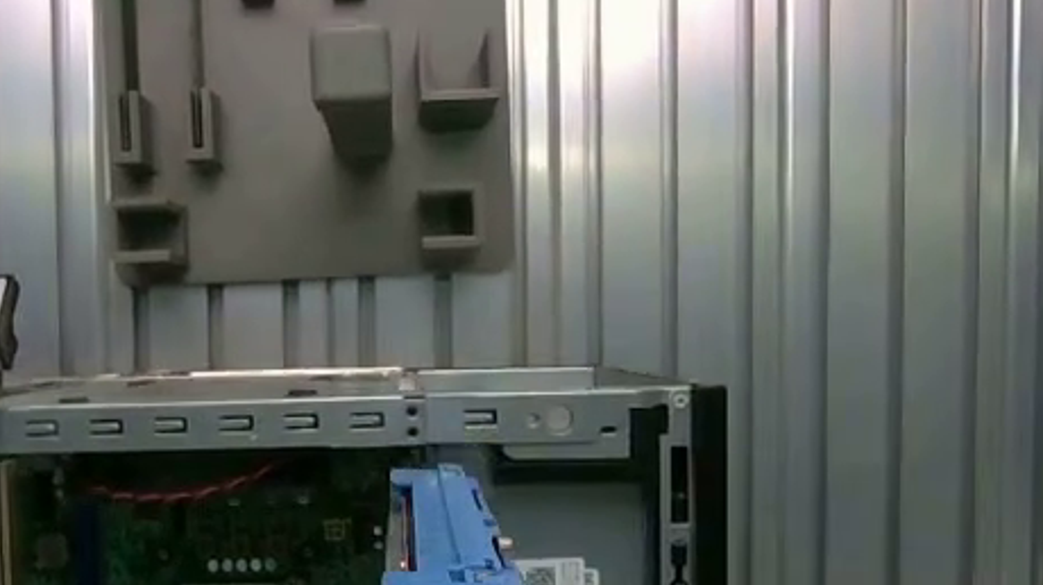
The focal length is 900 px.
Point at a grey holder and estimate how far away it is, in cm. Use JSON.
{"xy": [284, 23], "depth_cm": 45.7}
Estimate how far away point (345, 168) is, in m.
0.462
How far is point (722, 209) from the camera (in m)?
0.467
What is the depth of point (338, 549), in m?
0.458
